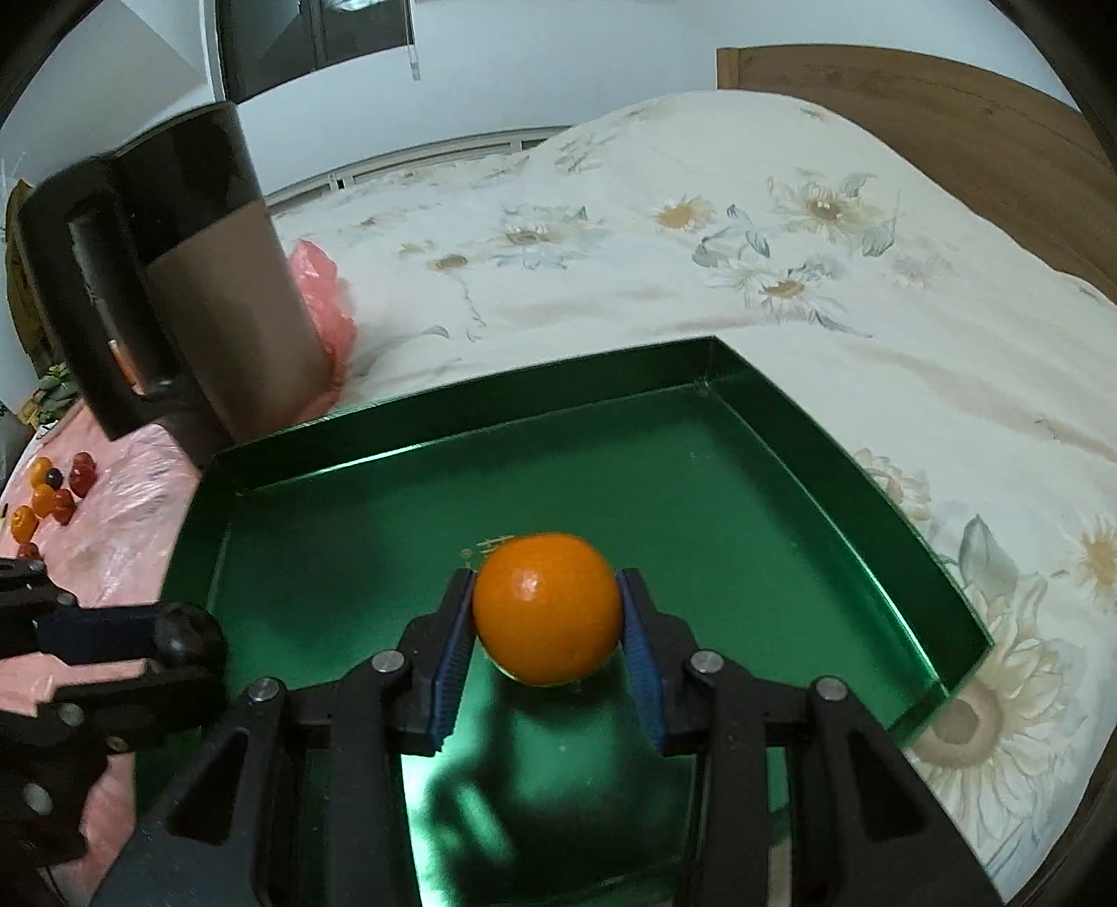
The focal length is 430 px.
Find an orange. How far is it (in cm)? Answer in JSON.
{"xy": [544, 593], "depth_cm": 9.4}
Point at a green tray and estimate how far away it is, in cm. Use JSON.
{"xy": [320, 534], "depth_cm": 18.1}
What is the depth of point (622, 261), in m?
0.372
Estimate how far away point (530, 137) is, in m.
1.465
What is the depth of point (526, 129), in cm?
143.3
